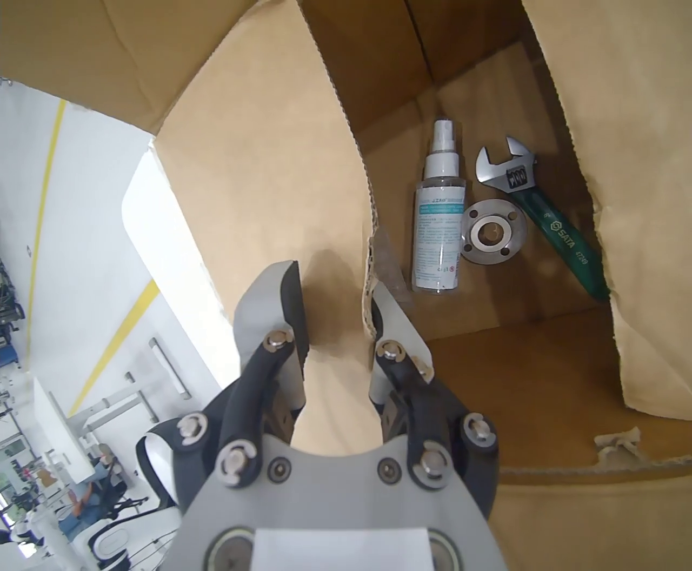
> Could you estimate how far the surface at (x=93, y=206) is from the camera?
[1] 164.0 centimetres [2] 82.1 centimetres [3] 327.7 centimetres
[1] 164.0 centimetres
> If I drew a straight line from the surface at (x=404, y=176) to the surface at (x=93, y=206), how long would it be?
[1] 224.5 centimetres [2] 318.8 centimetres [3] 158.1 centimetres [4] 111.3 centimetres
[1] 224.5 centimetres
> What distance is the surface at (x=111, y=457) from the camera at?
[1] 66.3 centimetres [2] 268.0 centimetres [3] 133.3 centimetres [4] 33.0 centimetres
[2] 268.0 centimetres
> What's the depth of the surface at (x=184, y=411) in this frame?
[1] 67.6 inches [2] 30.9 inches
[1] 67.6 inches
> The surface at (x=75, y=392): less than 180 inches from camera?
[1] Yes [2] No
[1] Yes
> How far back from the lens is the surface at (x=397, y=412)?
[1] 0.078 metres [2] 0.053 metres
[1] 0.078 metres
